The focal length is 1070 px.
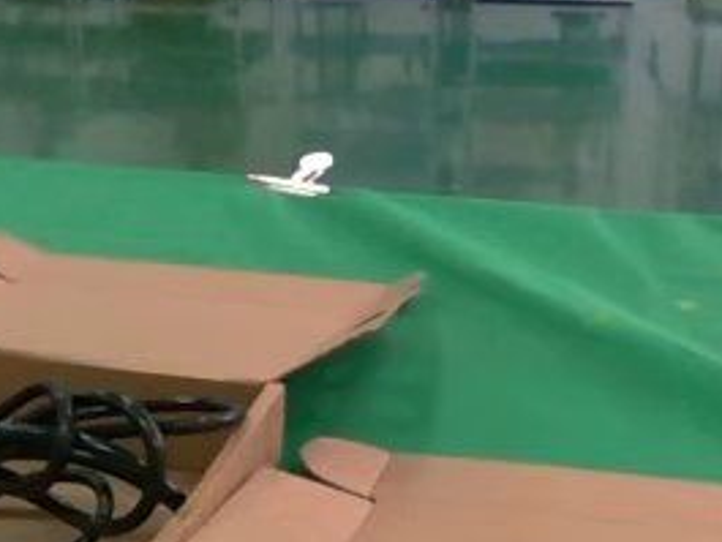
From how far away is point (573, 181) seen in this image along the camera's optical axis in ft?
9.40

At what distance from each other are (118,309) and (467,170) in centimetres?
239.7

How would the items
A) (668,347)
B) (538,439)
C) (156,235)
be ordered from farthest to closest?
(156,235), (668,347), (538,439)

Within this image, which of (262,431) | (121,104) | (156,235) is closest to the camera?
(262,431)

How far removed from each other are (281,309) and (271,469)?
0.592ft

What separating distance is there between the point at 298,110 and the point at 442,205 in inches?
107.65

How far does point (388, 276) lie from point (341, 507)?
0.28 metres

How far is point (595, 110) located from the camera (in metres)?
3.48

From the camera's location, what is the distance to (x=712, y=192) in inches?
109.31

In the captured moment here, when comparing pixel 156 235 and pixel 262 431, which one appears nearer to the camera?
pixel 262 431

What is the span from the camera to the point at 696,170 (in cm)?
293.5

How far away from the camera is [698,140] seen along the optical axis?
3163mm

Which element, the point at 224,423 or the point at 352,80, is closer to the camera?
the point at 224,423

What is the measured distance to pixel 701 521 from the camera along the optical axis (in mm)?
446

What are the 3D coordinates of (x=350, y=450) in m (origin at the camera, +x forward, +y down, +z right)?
(0.513, 0.084, -0.004)

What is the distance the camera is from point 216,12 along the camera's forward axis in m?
4.88

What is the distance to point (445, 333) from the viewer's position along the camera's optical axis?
0.64m

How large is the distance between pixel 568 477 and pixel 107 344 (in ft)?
0.77

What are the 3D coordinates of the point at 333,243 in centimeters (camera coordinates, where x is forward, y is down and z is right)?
(77.2, -2.0, -1.8)

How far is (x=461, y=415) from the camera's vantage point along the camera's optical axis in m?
0.56

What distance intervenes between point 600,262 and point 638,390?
0.563ft

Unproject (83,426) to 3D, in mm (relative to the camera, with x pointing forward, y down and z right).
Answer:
(434, 60, -106)
